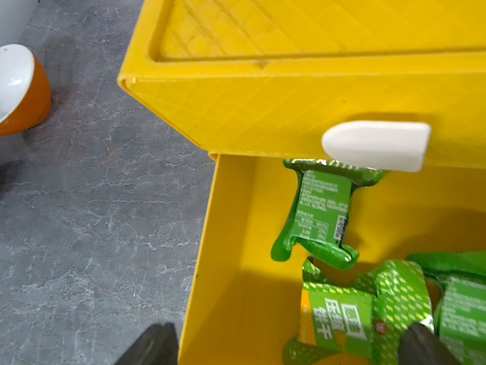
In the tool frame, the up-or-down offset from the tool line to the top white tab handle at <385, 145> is 1.3 inches up.
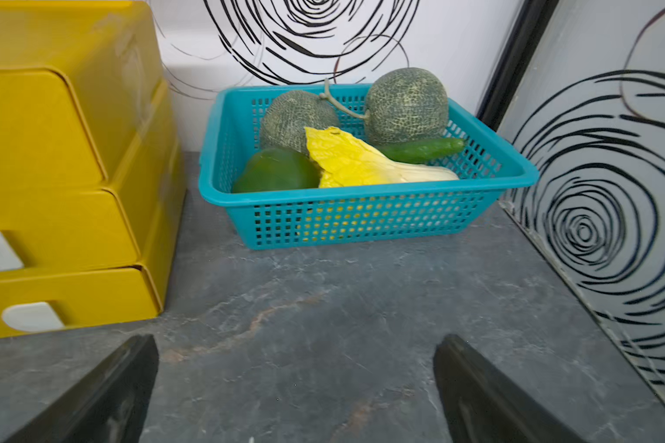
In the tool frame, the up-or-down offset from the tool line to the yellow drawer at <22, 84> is 2.5 inches up.
